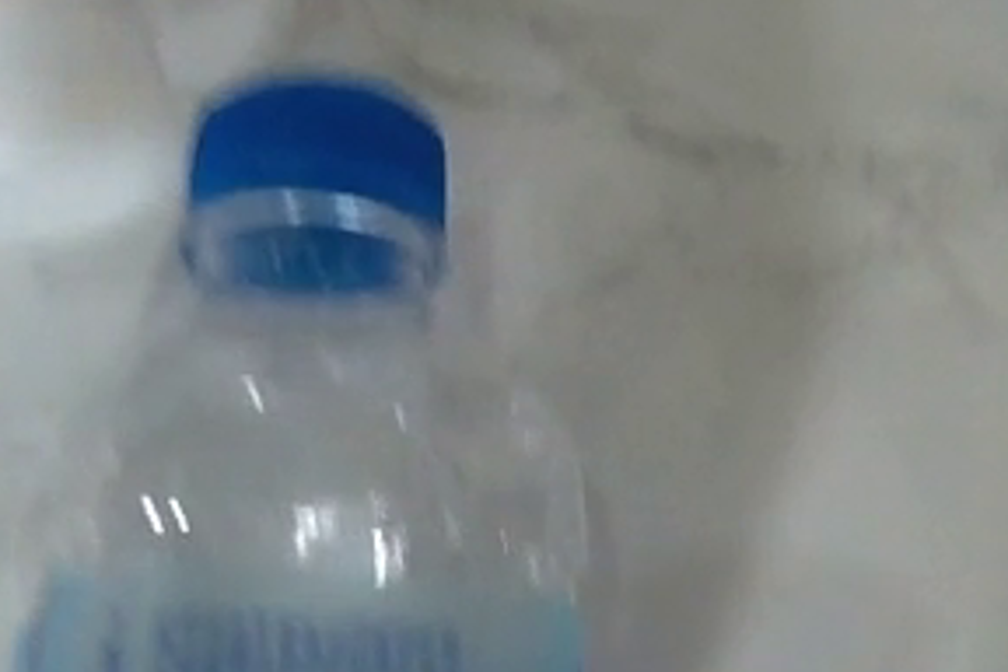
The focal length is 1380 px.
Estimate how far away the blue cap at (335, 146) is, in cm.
16.3
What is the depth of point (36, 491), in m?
0.17
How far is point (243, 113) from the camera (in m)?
0.16
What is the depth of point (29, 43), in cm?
15.1
